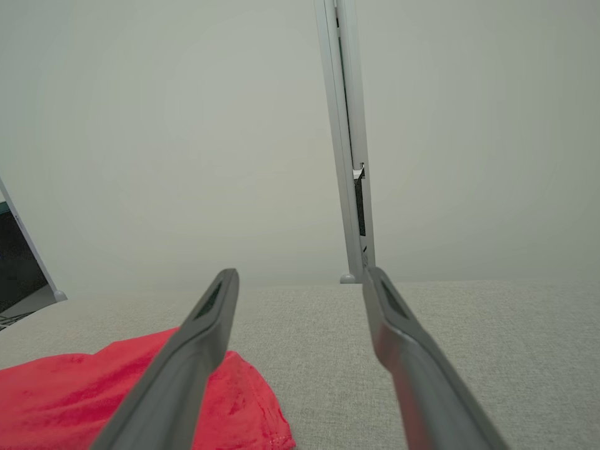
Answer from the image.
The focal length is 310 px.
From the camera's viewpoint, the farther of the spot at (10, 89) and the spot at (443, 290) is the spot at (10, 89).
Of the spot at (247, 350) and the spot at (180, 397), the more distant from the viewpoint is the spot at (247, 350).
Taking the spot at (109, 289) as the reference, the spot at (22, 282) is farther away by 69 cm.
